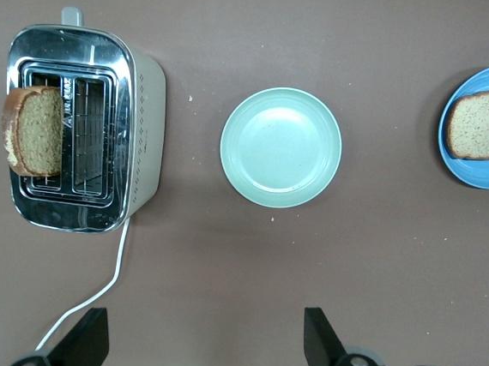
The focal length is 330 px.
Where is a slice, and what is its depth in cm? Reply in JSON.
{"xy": [33, 108], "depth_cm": 37.0}
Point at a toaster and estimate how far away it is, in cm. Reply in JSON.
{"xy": [110, 84], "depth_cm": 38.1}
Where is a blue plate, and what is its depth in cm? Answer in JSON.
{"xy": [479, 174], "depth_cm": 55.5}
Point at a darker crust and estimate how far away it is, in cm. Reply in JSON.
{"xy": [461, 99], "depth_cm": 52.2}
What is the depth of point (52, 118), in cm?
40.3
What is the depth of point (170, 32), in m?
0.537
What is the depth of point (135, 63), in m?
0.390
